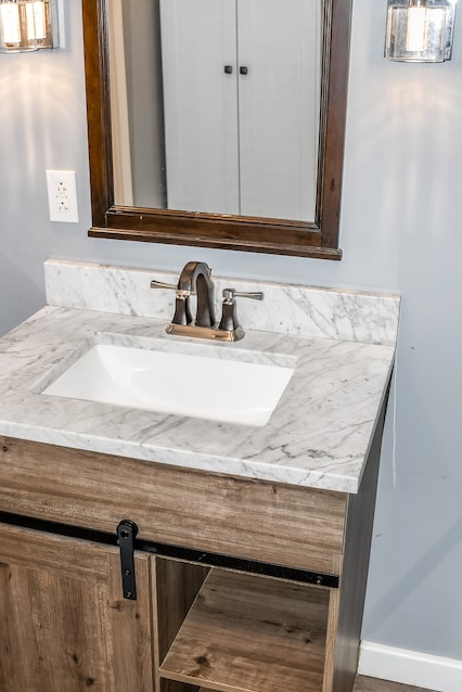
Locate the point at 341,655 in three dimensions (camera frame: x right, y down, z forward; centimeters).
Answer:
(21, 59, 168)

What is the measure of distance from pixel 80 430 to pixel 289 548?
0.41 metres

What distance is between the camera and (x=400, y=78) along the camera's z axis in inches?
66.2

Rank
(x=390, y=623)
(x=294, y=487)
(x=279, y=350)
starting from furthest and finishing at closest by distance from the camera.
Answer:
(x=390, y=623)
(x=279, y=350)
(x=294, y=487)

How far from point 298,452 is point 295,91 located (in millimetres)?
740

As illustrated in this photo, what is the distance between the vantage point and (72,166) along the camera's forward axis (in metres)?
1.94

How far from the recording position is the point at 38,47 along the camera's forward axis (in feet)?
5.86

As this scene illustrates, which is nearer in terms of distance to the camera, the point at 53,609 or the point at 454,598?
the point at 53,609

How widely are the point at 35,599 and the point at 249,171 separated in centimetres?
95

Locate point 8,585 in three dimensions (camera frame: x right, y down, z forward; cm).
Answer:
(-43, 46, 169)

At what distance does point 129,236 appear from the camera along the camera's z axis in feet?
6.37

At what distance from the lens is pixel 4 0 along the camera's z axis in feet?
5.81

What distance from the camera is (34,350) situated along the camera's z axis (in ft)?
5.96

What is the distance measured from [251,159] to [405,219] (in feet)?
1.11

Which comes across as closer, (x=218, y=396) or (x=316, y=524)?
(x=316, y=524)

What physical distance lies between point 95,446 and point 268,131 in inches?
29.0

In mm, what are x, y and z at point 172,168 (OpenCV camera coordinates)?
(-124, -378, 1854)

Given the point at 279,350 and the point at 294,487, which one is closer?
the point at 294,487

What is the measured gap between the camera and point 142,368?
1.88 m

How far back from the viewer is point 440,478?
6.49ft

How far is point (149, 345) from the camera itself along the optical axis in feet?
6.15

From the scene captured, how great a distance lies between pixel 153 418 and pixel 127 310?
514 millimetres

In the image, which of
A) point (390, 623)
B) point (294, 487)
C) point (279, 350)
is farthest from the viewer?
point (390, 623)
